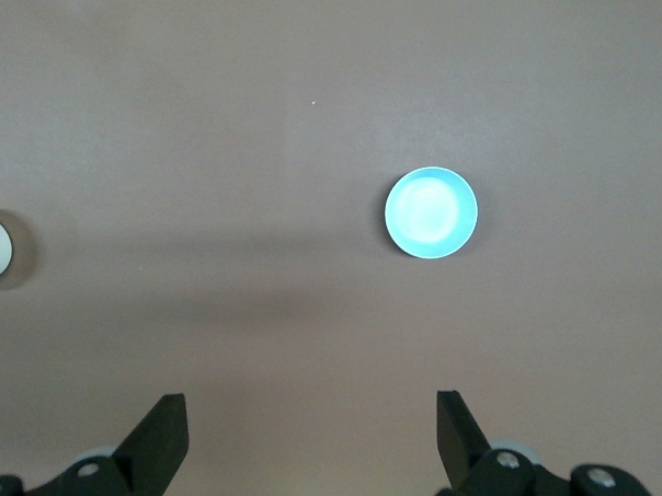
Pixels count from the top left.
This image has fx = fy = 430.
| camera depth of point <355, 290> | 615 mm. |
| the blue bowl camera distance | 585 mm. |
